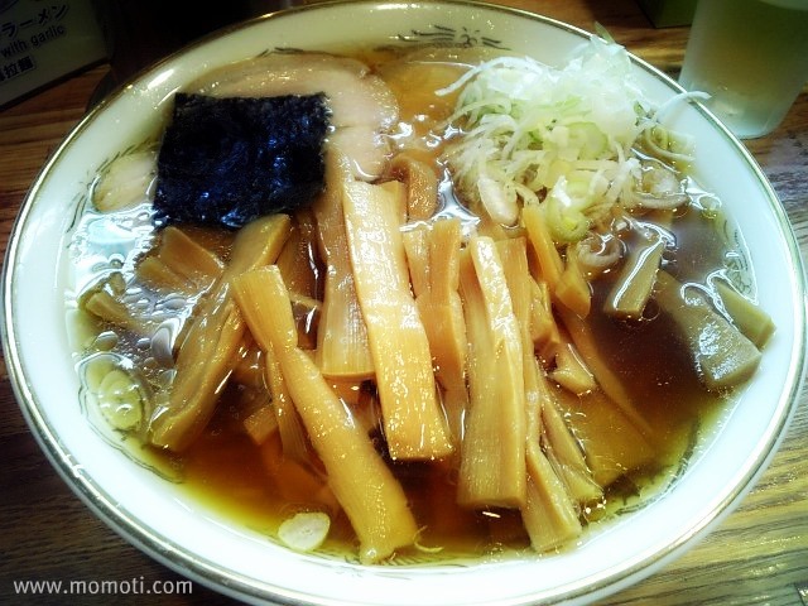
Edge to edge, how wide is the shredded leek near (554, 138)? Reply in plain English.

Close to 76 millimetres.

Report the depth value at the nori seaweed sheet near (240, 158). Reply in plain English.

Estimated at 308 millimetres.

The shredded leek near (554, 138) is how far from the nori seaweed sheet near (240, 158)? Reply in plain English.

Around 98 millimetres, point to point.

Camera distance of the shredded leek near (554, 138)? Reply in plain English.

Roughly 315 millimetres from the viewpoint.

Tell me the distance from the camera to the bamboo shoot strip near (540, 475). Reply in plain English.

The bamboo shoot strip near (540, 475) sits about 242 millimetres away.

